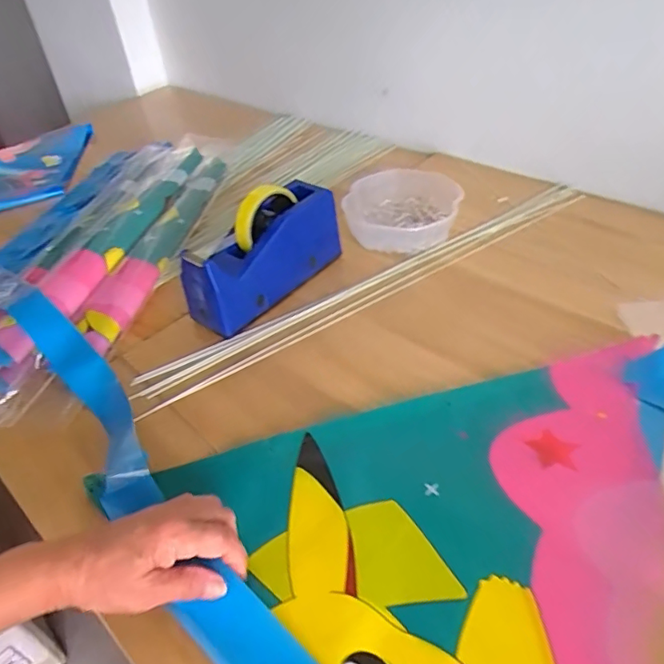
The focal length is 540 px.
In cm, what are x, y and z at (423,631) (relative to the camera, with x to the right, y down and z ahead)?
(6.2, 20.4, 37.0)

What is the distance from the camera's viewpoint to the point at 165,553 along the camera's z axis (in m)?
0.364

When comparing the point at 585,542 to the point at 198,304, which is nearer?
the point at 585,542

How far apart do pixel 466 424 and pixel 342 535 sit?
15.1 cm

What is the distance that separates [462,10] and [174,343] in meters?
1.394

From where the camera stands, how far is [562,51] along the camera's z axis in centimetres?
170.9

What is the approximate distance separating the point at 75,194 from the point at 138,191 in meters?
0.165

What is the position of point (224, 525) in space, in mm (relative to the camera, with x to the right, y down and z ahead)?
(-78, 141, 395)

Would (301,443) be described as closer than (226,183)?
Yes

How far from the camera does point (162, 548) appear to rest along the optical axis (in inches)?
14.26

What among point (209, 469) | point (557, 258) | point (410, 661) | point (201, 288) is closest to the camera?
point (410, 661)

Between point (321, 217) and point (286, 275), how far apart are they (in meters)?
0.084

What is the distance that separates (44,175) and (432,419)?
0.938 meters

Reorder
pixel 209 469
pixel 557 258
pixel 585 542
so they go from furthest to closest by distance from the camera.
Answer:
pixel 557 258 → pixel 209 469 → pixel 585 542

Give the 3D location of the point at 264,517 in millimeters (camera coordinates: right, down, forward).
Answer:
(-54, 148, 433)

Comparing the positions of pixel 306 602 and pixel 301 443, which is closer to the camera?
pixel 306 602

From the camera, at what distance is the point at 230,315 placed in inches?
23.34

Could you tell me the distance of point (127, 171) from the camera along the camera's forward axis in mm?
936

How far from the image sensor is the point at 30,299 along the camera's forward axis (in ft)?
2.154

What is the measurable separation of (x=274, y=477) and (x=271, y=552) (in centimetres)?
6.2

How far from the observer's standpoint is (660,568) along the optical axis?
38.7 centimetres

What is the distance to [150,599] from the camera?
356mm

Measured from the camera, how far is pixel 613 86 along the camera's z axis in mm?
1920
